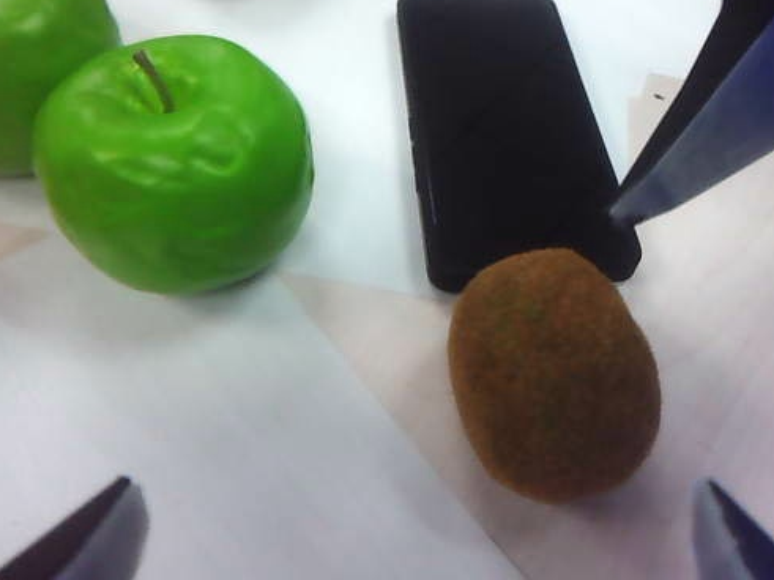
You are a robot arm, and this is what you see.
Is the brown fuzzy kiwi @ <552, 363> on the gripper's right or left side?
right
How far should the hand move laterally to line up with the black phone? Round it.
right: 0.02 m
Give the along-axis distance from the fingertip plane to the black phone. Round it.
around 0.19 m
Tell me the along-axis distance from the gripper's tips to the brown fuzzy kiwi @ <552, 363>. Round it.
around 0.08 m
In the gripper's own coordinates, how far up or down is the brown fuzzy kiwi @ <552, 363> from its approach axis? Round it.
down: 0.05 m
